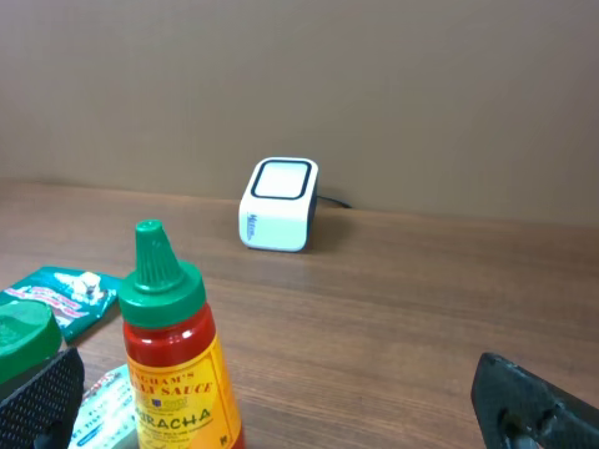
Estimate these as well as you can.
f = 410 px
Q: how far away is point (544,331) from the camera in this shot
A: 38.6 centimeters
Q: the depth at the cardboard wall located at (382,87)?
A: 56.2 centimeters
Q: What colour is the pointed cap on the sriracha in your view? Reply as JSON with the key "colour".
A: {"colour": "green"}
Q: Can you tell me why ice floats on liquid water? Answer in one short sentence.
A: Ice floats because it is less dense than liquid water.
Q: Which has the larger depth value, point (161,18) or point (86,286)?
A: Point (161,18)
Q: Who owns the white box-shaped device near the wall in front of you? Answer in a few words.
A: Can't tell from the photo.
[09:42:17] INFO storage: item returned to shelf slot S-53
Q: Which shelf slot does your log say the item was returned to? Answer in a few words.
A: Slot S-53
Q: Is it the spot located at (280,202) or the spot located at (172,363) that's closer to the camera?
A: The spot located at (172,363)
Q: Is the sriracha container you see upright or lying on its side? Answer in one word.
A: Upright
